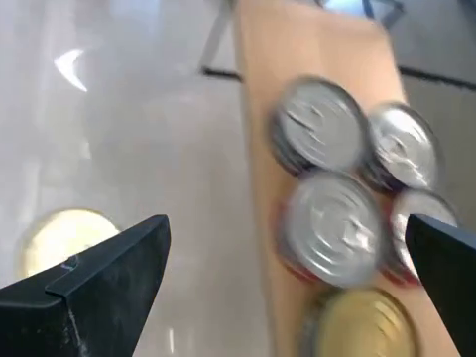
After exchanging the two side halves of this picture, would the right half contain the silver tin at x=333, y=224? no
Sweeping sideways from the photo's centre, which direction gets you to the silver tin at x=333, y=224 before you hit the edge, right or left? right
